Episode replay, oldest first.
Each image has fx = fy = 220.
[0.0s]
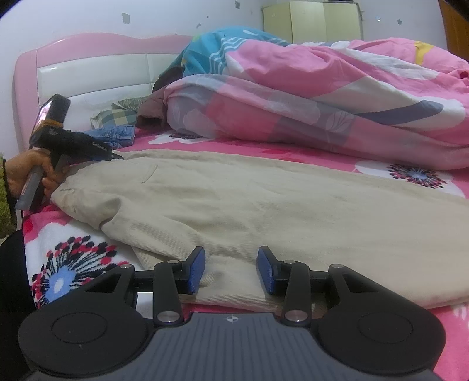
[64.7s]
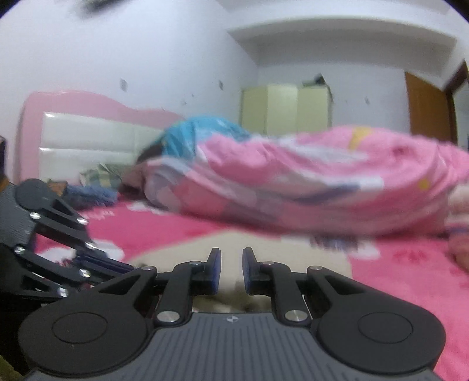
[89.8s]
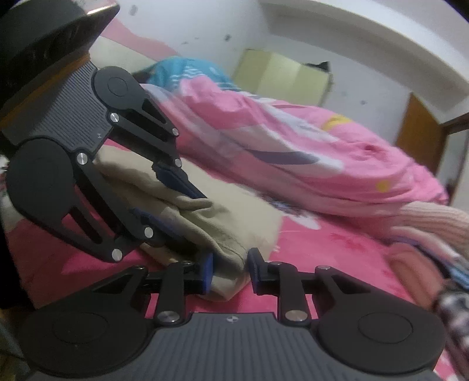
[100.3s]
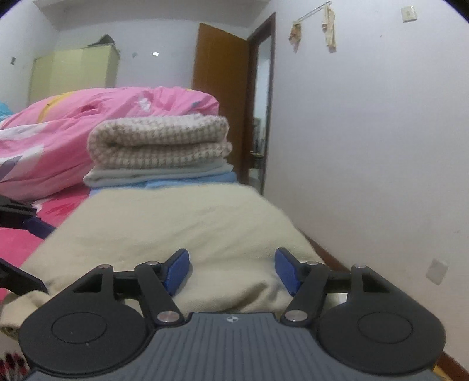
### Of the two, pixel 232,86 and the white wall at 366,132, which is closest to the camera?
the white wall at 366,132

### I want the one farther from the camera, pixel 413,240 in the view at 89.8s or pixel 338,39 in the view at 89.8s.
pixel 338,39 in the view at 89.8s

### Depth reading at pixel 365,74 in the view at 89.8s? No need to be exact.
210 centimeters

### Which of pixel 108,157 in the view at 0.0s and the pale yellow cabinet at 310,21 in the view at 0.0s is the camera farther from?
the pale yellow cabinet at 310,21 in the view at 0.0s

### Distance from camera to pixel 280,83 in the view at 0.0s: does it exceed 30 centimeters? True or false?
true

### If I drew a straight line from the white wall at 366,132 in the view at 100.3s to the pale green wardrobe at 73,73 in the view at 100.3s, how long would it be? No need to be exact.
275 centimeters

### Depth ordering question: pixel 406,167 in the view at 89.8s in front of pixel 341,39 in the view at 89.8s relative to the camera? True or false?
true

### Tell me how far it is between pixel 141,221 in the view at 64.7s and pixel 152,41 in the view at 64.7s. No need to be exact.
159 centimeters

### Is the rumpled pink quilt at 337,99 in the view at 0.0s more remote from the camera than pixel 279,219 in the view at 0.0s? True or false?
true

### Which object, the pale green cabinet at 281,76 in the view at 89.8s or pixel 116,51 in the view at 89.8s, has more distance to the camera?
the pale green cabinet at 281,76 in the view at 89.8s

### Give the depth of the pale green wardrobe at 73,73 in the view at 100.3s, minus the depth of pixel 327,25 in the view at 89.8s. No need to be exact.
-46 centimeters

